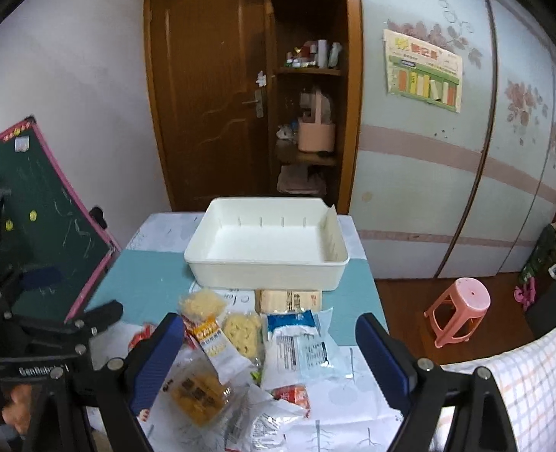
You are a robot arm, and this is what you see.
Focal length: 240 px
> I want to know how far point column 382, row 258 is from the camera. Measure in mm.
Approximately 1240 mm.
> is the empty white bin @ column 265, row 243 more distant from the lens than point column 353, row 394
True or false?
True.
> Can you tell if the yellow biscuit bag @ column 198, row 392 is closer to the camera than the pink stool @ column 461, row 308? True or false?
True.
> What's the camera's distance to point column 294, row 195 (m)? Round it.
It's roughly 1.35 m from the lens.
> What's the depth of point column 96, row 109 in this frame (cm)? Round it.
85 cm from the camera.
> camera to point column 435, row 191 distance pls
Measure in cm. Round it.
I'd say 98 cm.
